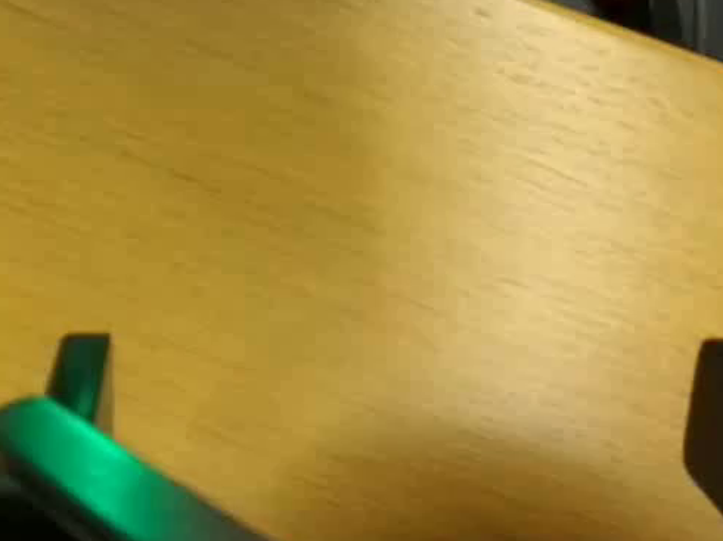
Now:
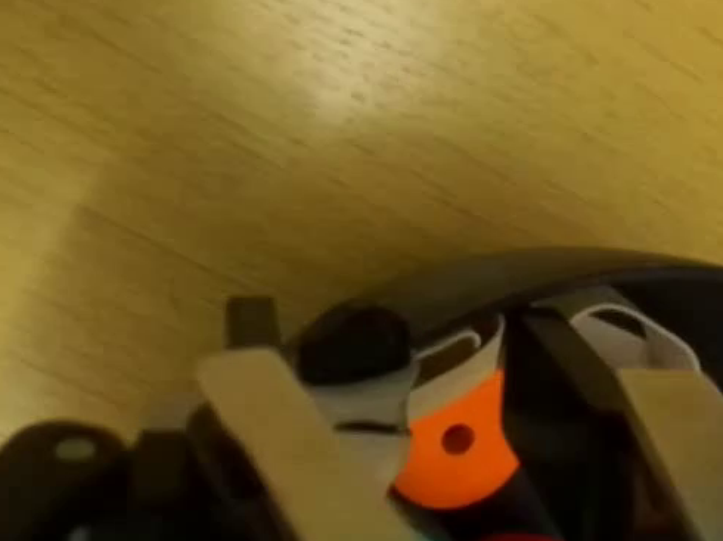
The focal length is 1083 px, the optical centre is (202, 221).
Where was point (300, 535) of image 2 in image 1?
on the gripper
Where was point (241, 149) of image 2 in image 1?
[329, 504]
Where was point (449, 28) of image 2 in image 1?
[473, 409]
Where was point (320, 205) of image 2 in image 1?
[394, 540]
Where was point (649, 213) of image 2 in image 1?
[665, 530]
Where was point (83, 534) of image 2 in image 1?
on the gripper
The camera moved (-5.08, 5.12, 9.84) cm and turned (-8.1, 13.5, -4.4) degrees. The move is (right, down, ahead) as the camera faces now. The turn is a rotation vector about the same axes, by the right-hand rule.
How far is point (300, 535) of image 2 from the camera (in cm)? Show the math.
In image 1: it moves with the camera, so can't triangulate
Depth ~ 9.5 cm
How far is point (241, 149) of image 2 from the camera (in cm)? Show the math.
In image 1: (329, 504)
Lens distortion: small
With the camera's turn undone = (329, 504) rotated by (8.1, -13.5, 4.4) degrees = (57, 344)
Parallax in y = 344 - 149 = 195 px
Pixels from centre = 344 - 221 = 123 px
Depth = (focal length * move down - pixels from centre * move ahead) / parallax = (1083 * 5.12 - 123 * 9.84) / 195 = (5544.96 - 1210.32) / 195 = 4334.64 / 195 = 22.2 cm
